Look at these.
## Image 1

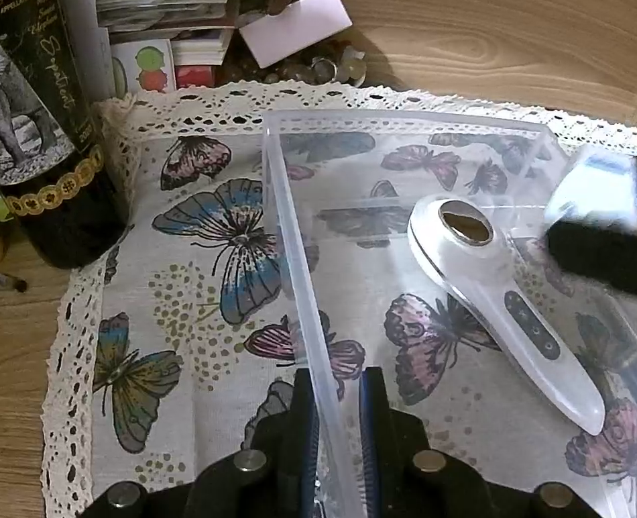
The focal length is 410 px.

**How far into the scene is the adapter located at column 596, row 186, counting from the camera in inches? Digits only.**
4.6

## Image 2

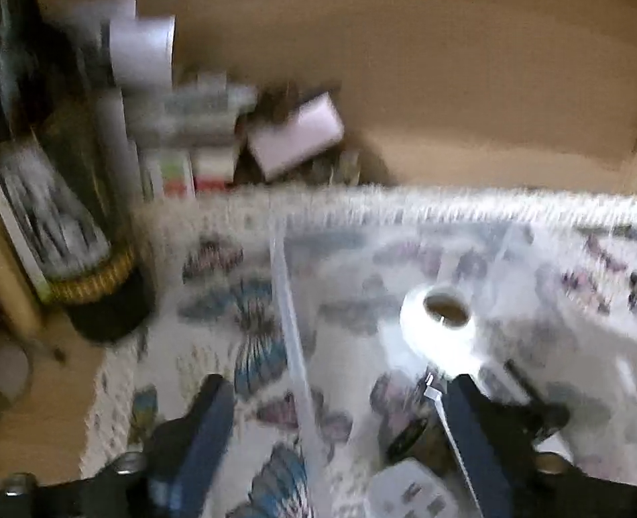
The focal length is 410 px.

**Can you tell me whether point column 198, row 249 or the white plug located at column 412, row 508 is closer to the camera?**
white plug located at column 412, row 508

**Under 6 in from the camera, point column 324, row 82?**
no

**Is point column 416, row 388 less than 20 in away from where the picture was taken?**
yes

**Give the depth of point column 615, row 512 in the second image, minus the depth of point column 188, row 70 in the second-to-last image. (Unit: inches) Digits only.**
-6.8

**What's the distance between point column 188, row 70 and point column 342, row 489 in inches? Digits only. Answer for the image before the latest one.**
9.4

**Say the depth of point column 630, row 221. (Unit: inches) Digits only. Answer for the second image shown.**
15.4

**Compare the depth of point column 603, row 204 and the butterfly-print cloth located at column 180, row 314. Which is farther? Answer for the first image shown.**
butterfly-print cloth located at column 180, row 314

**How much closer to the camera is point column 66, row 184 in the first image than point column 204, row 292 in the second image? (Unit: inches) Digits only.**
4.3

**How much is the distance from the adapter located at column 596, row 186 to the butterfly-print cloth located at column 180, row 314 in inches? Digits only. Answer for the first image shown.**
7.5

